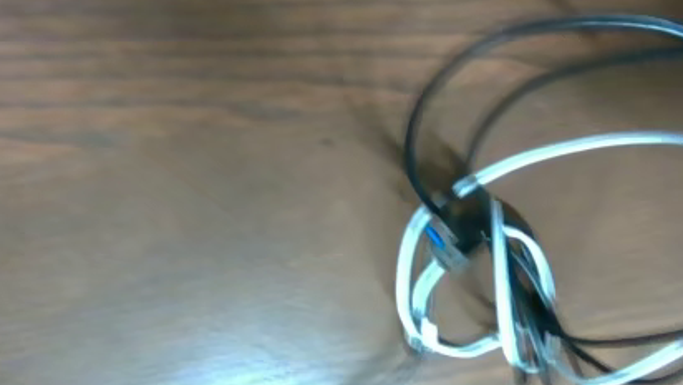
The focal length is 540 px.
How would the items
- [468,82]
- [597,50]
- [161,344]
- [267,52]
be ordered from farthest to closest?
[597,50] > [468,82] > [267,52] > [161,344]

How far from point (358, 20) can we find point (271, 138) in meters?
0.09

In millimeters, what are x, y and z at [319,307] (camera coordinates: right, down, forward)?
(-12, 64, 297)

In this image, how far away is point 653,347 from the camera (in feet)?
1.12

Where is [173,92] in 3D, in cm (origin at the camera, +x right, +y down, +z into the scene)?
(-8.9, -5.3, 29.1)

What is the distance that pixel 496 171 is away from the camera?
0.33m

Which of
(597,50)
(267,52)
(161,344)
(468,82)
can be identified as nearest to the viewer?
(161,344)

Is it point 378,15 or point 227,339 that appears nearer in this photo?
point 227,339

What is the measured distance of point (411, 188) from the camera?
31.5 centimetres

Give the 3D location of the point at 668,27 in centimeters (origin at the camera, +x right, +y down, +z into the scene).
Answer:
(21.6, -10.8, 35.9)

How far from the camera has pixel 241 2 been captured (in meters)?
0.30

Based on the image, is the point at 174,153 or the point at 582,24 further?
the point at 582,24

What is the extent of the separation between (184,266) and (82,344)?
64mm

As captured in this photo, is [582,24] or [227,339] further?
[582,24]

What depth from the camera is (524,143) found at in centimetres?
33.3

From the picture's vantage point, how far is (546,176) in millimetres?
334

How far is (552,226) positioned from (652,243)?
0.07 metres

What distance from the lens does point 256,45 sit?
0.30 m

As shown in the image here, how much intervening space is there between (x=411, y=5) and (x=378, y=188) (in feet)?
0.36

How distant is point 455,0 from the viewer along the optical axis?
0.33 meters

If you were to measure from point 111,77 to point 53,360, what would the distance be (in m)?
0.15

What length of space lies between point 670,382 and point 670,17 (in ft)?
0.79

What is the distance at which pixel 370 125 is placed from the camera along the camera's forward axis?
0.31 m
